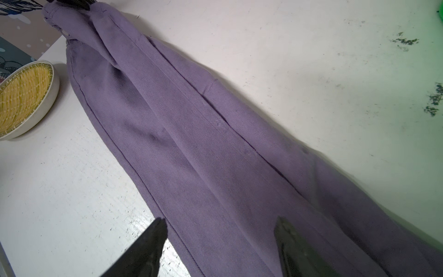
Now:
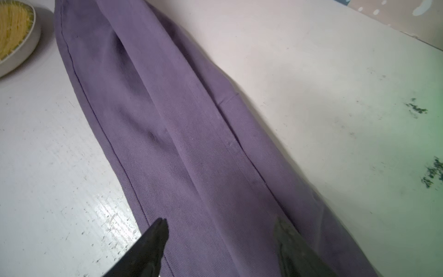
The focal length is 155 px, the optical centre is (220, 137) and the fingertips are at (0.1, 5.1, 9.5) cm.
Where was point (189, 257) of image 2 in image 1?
[199, 231]
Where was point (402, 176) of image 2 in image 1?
[401, 112]
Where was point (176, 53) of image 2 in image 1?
[163, 61]
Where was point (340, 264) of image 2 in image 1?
[343, 208]
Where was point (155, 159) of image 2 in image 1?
[158, 155]
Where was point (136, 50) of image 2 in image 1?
[132, 69]
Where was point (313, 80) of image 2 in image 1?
[290, 48]
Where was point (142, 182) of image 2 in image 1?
[150, 177]
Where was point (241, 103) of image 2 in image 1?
[221, 86]
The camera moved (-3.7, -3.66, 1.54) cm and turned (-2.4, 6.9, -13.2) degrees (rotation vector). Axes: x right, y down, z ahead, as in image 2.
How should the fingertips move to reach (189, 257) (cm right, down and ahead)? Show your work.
In image 1: (199, 231)
Lens distortion: small
With the camera's turn undone = (199, 231) rotated by (2.4, -6.9, 13.2) degrees = (160, 216)
Shift in y = 216 − 257 = -41 px
Pixels from centre = 216 − 137 = 79 px
Depth = (focal length × move down − pixels from centre × move ahead) / shift = (155 × (-3.66) − 79 × 1.54) / (-41) = (-567.3 − 121.66) / (-41) = -688.96 / (-41) = 16.8 cm
Right of the camera ≈ -3.3 cm
Down from the camera ≈ 12.1 cm
Offset = (right, down, depth) − fingertips = (-3.3, 12.1, 16.8) − (0.1, 5.1, 9.5) = (-3.4, 7.0, 7.3) cm
Between the fingers? no
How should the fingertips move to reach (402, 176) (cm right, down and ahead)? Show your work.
In image 1: (401, 112)
Lens distortion: small
With the camera's turn undone = (401, 112) rotated by (2.4, -6.9, 13.2) degrees = (364, 144)
Shift in x = 364 − 402 = -38 px
Pixels from centre = 364 − 220 = 144 px
Depth = (focal length × move right − pixels from centre × move ahead) / shift = (155 × (-3.7) − 144 × 1.54) / (-38) = (-573.5 − 221.76) / (-38) = -795.26 / (-38) = 20.9 cm
Right of the camera ≈ 24.7 cm
Down from the camera ≈ 5.0 cm
Offset = (right, down, depth) − fingertips = (24.7, 5.0, 20.9) − (0.1, 5.1, 9.5) = (24.6, -0.1, 11.4) cm
Between the fingers? no
